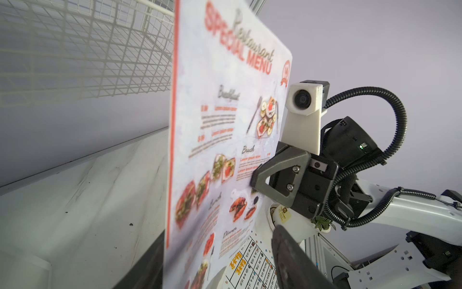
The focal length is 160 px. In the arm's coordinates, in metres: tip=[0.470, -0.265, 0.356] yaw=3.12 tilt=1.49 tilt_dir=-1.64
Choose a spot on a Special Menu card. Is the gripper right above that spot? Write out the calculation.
Special Menu card: at (224, 130)
Going straight down, the gripper lands at: (202, 257)
Error right in the picture ≈ -0.029 m, after correcting for the viewing angle (in raw pixels, the point is right of the landing spot)
Error up in the picture ≈ 0.024 m
Picture right, in the arm's axes = (cos(yaw), sin(yaw)) = (cos(3.12), sin(3.12)) = (-1.000, 0.022)
Picture up, in the arm's axes = (-sin(yaw), cos(yaw)) = (-0.022, -1.000)
Move = error right × picture right + error up × picture up = -0.029 × (-1.000, 0.022) + 0.024 × (-0.022, -1.000) = (0.028, -0.025) m
Goal = tip + move = (0.470, -0.265) + (0.028, -0.025) = (0.498, -0.290) m
Length of the move = √(0.028² + (-0.025)²) = 0.038 m
Lined up (within 0.02 m)? 0.038 ≥ 0.02, so no
